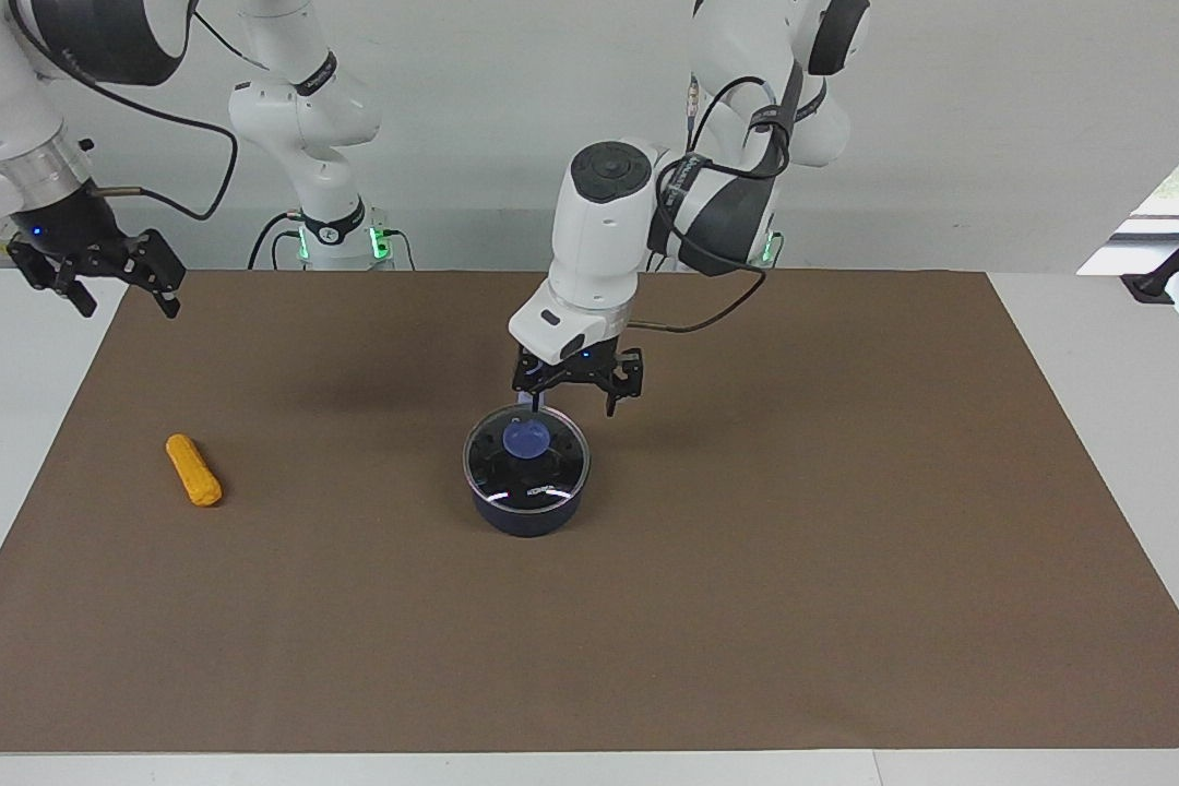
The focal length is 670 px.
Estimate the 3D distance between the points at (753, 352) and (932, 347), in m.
0.308
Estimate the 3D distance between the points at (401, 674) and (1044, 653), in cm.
81.2
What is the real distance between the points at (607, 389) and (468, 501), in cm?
30.0
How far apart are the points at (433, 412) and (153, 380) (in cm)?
45.9
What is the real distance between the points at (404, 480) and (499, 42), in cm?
109.4
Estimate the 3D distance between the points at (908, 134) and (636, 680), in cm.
163.5
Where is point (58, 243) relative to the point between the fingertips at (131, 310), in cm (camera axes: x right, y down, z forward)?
0.9, -4.3, -12.6
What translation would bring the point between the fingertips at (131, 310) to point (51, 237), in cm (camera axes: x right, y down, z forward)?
0.8, -4.8, -13.2
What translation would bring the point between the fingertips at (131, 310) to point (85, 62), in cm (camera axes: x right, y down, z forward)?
7.5, -17.2, -18.9
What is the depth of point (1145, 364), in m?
1.140
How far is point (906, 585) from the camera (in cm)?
89.8
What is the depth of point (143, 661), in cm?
82.9
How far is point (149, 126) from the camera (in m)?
1.686
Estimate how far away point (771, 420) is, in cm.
104.8
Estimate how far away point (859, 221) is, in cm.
197.9
